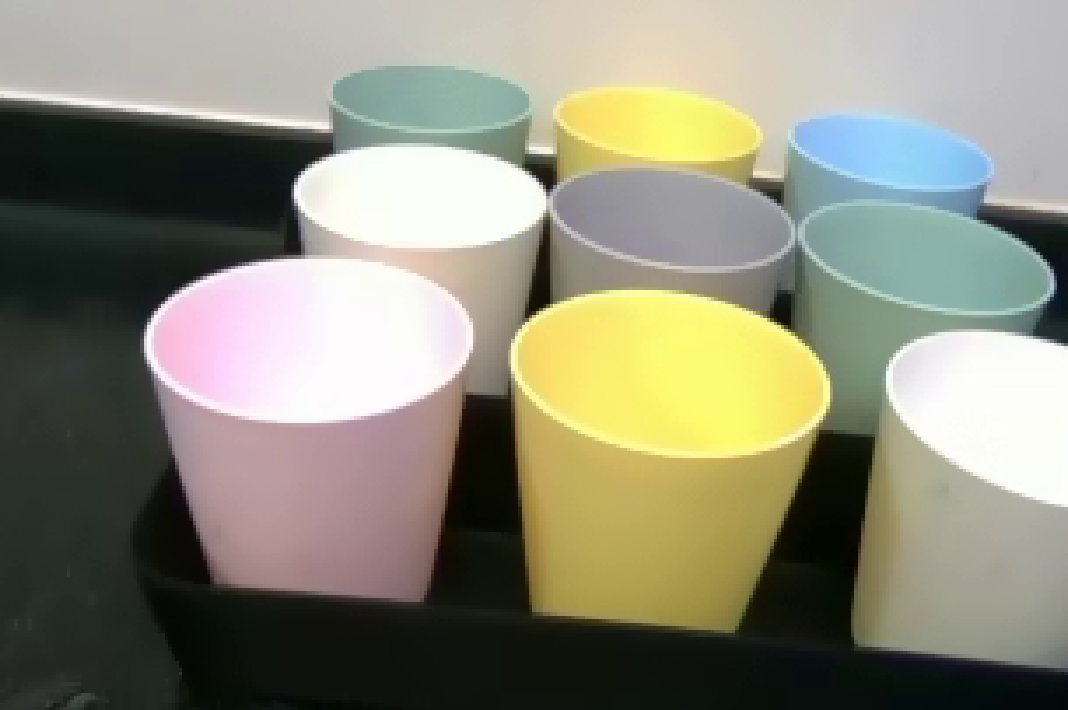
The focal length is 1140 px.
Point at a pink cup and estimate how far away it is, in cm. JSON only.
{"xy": [313, 424], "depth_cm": 23.8}
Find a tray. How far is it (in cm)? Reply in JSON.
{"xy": [649, 676], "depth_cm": 26.8}
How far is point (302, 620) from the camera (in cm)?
26.0
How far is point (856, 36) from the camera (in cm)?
44.8
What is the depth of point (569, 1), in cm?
44.6
